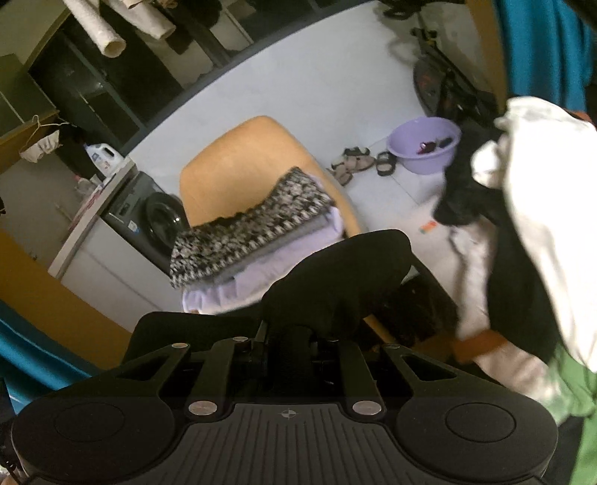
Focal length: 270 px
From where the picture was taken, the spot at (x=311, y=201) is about 27 in away.
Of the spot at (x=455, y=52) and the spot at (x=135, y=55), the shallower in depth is the spot at (x=455, y=52).
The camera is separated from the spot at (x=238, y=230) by 31 in.
